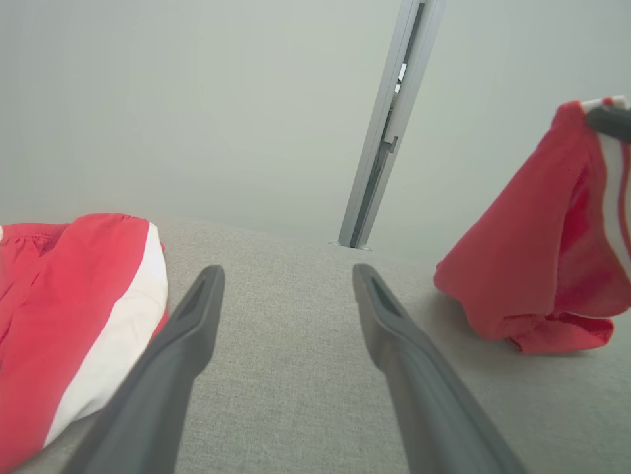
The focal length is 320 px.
Judging from the image, how far is the point at x=263, y=332 from the point at x=384, y=76 in cm? Round it. Tell me briefly. Close to 57 cm.
the depth at the point at x=385, y=253 in cm? Round it. Tell me briefly. About 82 cm.
Depth of the point at x=263, y=332 from the viewer in cm? Round it. Answer in a sentence. I'd say 27 cm.
